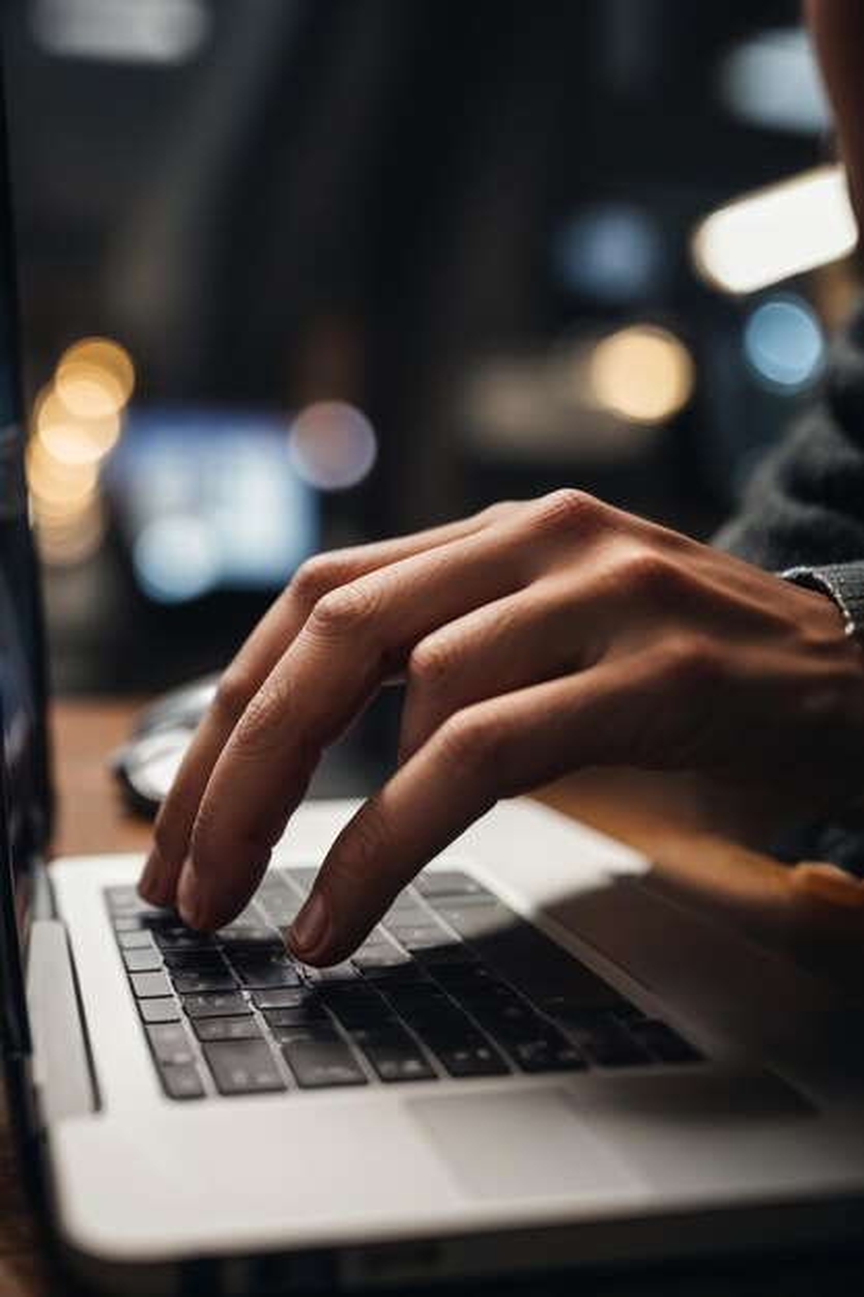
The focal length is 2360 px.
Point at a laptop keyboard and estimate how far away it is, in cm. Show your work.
Pixel: (376, 997)
Edges: (131, 985), (699, 1055)
Size in pixels = sqrt((699 - 131)^2 + (1055 - 985)^2) = 572 px
True size: about 17.7 cm
Depth = focal length * true size / size in pixels = 2360 * 17.7 / 572 = 73.0 cm
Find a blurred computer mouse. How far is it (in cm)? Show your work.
Pixel: (160, 744)
Edges: (127, 802), (204, 676)
Size in pixels = sqrt((204 - 127)^2 + (802 - 676)^2) = 148 px
True size: about 6.9 cm
Depth = focal length * true size / size in pixels = 2360 * 6.9 / 148 = 110.0 cm
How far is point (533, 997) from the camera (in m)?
0.73
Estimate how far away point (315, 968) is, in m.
0.76
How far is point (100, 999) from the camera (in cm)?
74.1
